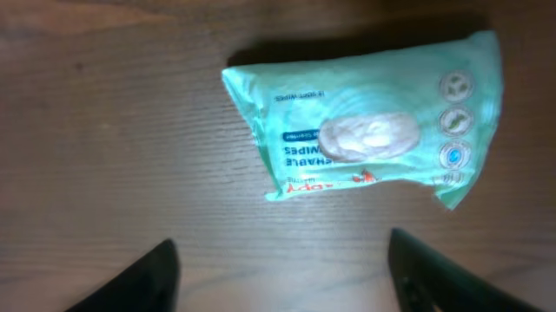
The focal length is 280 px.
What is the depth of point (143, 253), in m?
0.219
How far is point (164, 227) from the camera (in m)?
0.204
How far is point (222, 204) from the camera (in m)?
0.190
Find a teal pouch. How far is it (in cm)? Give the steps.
Position in the image: (361, 120)
Endpoints: (258, 149), (498, 115)
Apparent span = sqrt((498 - 258)**2 + (149 - 115)**2) = 242 px
True span ~ 11.0 cm
Distance from the camera = focal length * true span / apparent span = 280 * 11.0 / 242 = 12.7 cm
